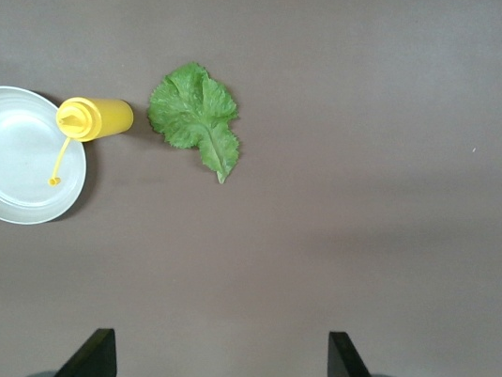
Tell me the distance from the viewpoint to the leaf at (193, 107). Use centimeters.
The camera is 51.3 cm from the leaf at (193, 107).
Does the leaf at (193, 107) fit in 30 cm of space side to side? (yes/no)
Yes.
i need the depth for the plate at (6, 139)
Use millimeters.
It's about 528 mm away.
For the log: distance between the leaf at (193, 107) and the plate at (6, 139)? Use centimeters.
~28.2 cm
